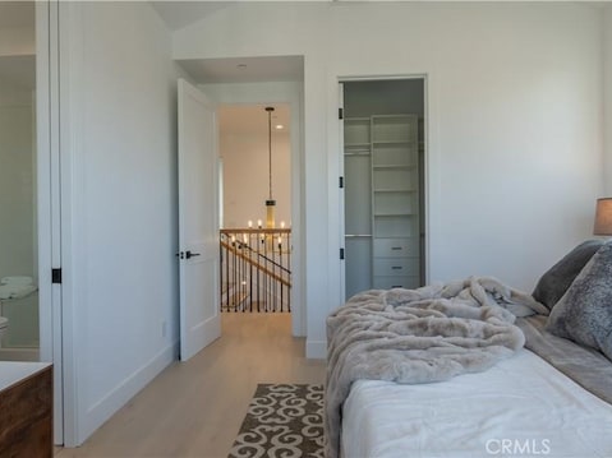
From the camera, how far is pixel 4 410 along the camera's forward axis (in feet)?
3.78

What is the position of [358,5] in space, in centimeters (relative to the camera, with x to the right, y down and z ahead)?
(43, -184, 362)

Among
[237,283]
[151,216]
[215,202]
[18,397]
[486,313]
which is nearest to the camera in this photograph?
[18,397]

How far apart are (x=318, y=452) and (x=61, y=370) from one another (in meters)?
1.34

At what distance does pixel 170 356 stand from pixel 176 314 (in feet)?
1.20

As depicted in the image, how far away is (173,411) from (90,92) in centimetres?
190

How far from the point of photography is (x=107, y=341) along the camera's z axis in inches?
100

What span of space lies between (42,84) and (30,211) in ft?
6.71

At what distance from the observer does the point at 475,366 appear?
1.33 metres

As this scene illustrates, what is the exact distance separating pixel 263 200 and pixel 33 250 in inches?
198

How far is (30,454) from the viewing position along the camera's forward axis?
4.18ft

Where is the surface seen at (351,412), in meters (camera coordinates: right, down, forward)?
(0.12, 0.50, 1.18)

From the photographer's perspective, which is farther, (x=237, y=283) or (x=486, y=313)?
(x=237, y=283)

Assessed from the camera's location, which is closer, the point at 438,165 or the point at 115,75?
the point at 115,75

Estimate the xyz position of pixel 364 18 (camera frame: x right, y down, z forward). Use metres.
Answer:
(0.48, -1.74, 3.63)

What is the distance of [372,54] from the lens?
11.9 feet

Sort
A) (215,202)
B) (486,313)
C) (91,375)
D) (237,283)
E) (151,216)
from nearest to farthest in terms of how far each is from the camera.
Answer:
(486,313) → (91,375) → (151,216) → (215,202) → (237,283)

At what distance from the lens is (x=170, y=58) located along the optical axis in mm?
3719

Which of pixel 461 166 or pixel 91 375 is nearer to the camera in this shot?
pixel 91 375

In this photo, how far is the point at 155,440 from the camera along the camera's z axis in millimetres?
2245

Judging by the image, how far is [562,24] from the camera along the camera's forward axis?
3.55 metres

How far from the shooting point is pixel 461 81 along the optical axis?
3.59m

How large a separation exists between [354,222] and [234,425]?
10.7 ft
